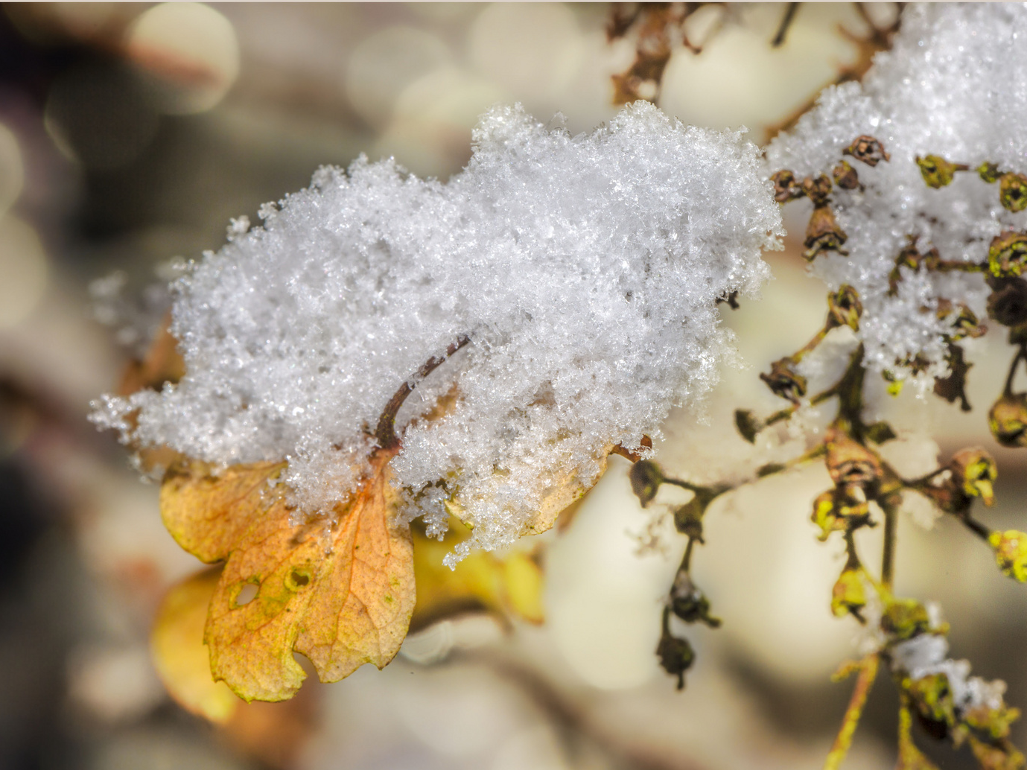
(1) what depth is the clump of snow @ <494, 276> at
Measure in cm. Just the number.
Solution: 4.9
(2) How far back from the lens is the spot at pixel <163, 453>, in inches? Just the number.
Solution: 2.3
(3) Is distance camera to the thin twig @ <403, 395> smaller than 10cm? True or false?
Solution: true
